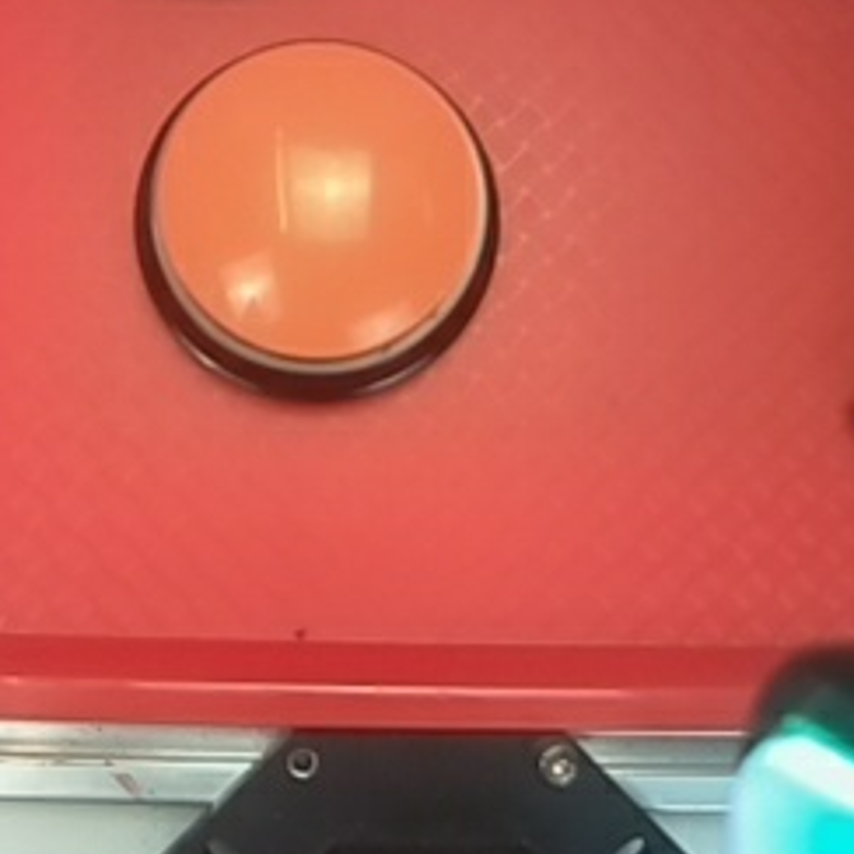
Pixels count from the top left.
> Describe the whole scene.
A glossy orange item sits on a red surface with a faint criss-cross texture and a raised red edge along the front. Below that edge are a metal rail and a black part with screws. A blurry black and bright teal object pokes in at the lower right.
> How far away from the viewer does the orange button at x=309, y=211 sit in mm?
That's 254 mm.
> Could a parallel gripper set to 51 mm close around the orange button at x=309, y=211? Yes or no?
no
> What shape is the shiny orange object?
Round, with a dark rim
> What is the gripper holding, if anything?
The gripper doesn't appear to be holding anything.
